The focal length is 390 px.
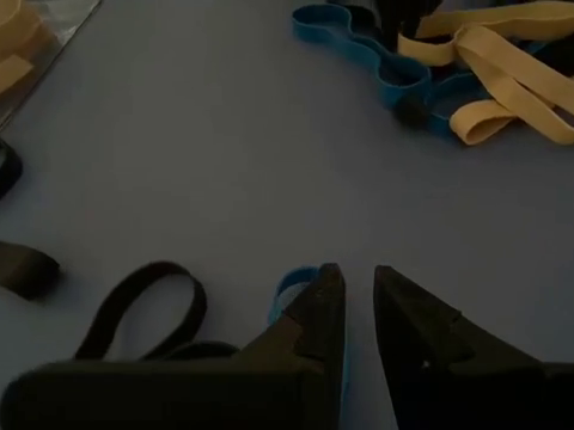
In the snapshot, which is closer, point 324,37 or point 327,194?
point 327,194

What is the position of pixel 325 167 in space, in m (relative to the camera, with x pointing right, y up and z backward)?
(0.026, 0.031, -0.250)

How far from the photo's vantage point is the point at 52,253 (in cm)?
26.0

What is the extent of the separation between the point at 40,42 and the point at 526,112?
0.417 meters

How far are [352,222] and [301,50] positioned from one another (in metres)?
0.175

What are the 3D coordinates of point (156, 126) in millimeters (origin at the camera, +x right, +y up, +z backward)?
(-99, 68, -307)

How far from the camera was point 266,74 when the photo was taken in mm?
315

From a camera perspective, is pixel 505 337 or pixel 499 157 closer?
pixel 505 337

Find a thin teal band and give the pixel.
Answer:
[291,287]

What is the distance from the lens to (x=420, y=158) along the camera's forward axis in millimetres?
238

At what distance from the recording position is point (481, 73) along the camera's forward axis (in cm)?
23.1

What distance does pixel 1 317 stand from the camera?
24.2 cm

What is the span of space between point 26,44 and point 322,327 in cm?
42.1

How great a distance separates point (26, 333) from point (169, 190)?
0.372 feet

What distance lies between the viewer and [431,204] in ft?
0.718

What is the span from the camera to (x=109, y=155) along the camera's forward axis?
0.300 meters

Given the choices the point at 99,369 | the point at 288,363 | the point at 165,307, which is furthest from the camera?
the point at 165,307

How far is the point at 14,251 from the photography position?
0.235 m
